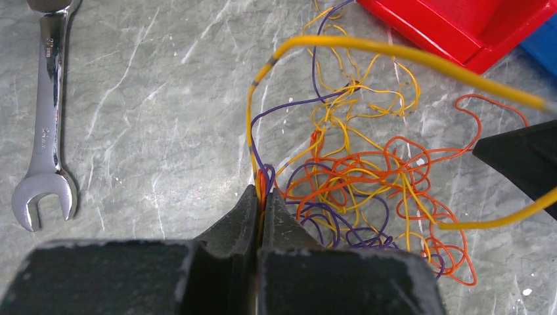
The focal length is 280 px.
Which side edge of the frame is the glossy red plastic bin located at (x=453, y=36) farthest from: right or left? left
To approach the wrench located at (x=47, y=180) from its side facing away from the gripper, should you come in from the left or right, in the camera's view? left
Suppose a camera move to centre the wrench located at (x=47, y=180) is too small. Which side of centre will the wrench located at (x=47, y=180) still be on, left or right? left
